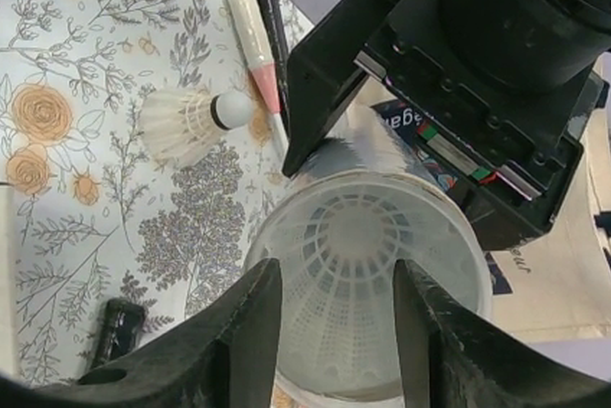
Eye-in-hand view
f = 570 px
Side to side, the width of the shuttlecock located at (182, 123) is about 0.07 m.
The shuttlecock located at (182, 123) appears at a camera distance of 0.41 m.
